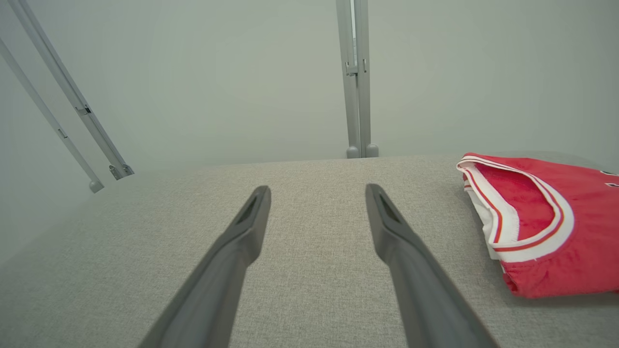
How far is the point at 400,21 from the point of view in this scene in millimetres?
566

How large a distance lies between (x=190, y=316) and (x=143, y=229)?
15.92 inches

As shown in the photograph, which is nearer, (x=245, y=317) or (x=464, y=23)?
(x=245, y=317)

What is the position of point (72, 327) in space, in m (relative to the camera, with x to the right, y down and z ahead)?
(-0.275, 0.180, 0.258)

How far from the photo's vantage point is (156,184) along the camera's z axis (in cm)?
51.9

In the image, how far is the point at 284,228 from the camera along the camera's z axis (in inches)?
12.71

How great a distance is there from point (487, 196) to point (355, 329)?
0.667 feet

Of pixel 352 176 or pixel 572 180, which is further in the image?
pixel 352 176

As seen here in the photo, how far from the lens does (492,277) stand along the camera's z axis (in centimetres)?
22.9

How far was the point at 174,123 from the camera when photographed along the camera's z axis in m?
0.810

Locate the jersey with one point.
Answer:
(541, 227)

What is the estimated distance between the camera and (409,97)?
0.644 metres

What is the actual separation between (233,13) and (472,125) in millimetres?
717

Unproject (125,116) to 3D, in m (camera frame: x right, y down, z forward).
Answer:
(-0.651, -0.200, 0.824)

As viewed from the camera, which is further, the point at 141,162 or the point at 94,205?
the point at 141,162

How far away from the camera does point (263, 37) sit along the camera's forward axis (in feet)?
2.077

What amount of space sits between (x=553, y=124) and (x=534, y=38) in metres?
0.248

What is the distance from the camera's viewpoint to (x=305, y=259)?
0.916 feet
